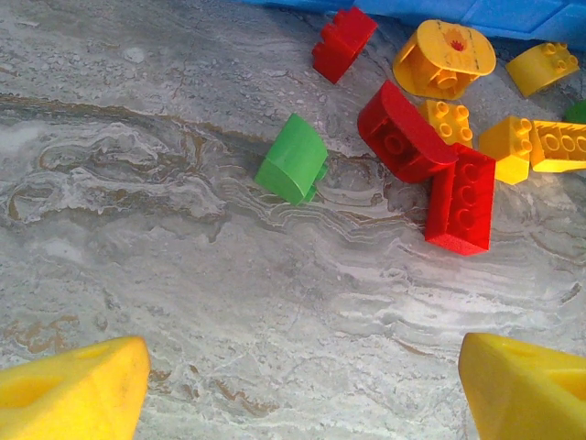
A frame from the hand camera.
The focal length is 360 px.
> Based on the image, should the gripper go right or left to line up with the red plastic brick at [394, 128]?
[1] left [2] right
[2] right
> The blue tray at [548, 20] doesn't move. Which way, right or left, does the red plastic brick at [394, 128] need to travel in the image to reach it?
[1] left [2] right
[2] right
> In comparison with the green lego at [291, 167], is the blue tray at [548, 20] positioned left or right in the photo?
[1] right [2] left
[1] right
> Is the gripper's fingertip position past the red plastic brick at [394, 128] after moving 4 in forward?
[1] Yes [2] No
[2] No
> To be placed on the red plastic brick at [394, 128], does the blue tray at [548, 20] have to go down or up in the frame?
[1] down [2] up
[1] down
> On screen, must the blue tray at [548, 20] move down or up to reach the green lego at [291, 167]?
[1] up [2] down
[2] down
